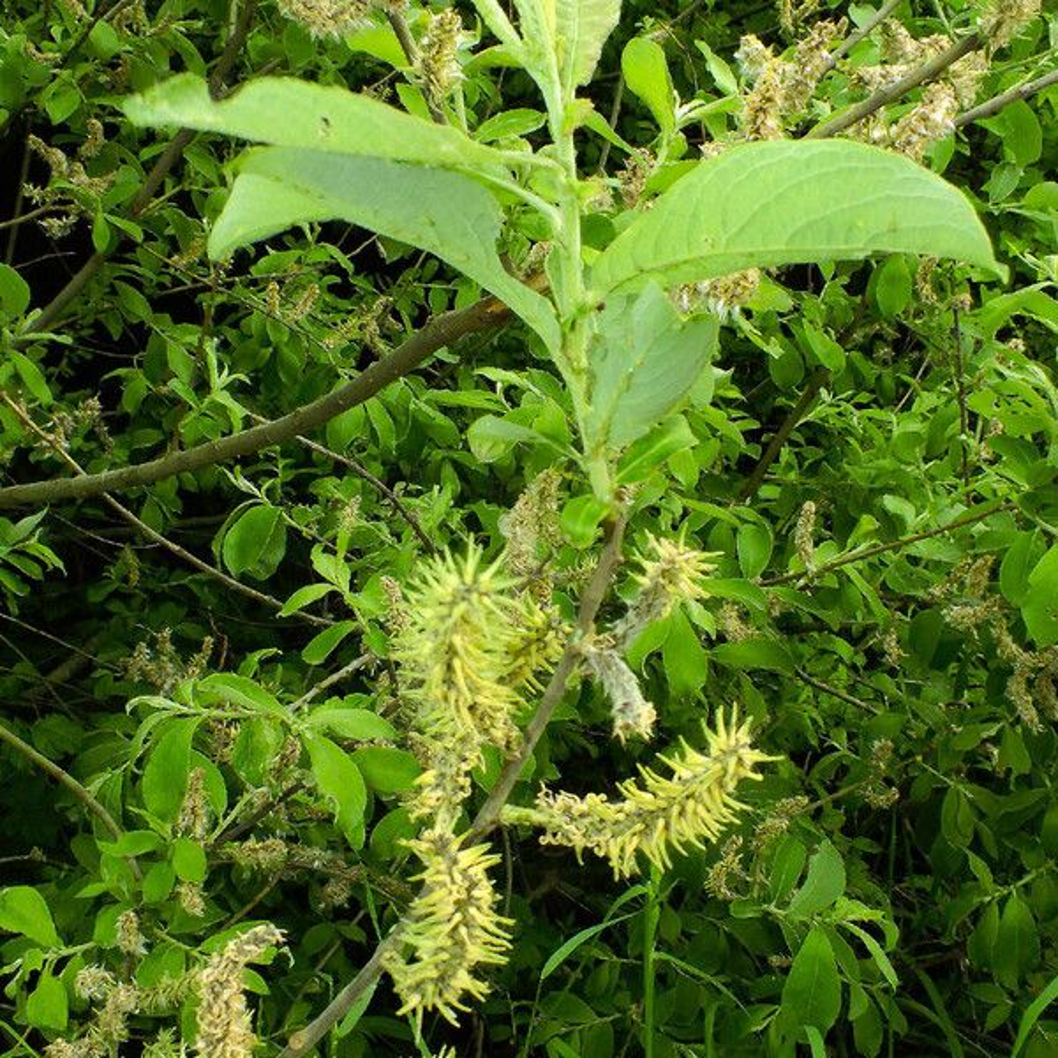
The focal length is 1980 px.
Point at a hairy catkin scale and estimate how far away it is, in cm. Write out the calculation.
Position in the image: (457, 674)
Opposite edges: (447, 819), (471, 547)
Size in pixels = sqrt((471 - 447)^2 + (819 - 547)^2) = 273 px
True size ≈ 4.4 cm
Distance = focal length * true size / size in pixels = 1980 * 4.4 / 273 = 31.9 cm
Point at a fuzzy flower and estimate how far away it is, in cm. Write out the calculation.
Position in the image: (655, 803)
Opposite edges: (542, 841), (771, 757)
Size in pixels = sqrt((771 - 542)^2 + (841 - 757)^2) = 244 px
True size ≈ 4.1 cm
Distance = focal length * true size / size in pixels = 1980 * 4.1 / 244 = 33.3 cm
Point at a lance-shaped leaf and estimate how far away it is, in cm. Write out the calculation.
Position in the image: (792, 214)
Opposite edges: (605, 249), (965, 200)
Size in pixels = sqrt((965 - 605)^2 + (249 - 200)^2) = 363 px
True size ≈ 5.8 cm
Distance = focal length * true size / size in pixels = 1980 * 5.8 / 363 = 31.6 cm
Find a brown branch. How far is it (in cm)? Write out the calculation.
Position in the image: (496, 794)
Opposite edges: (305, 1053), (623, 503)
Size in pixels = sqrt((623 - 305)^2 + (1053 - 503)^2) = 635 px
True size ≈ 10.8 cm
Distance = focal length * true size / size in pixels = 1980 * 10.8 / 635 = 33.7 cm
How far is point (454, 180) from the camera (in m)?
0.33
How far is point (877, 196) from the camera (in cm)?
30.6
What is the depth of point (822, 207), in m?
0.31
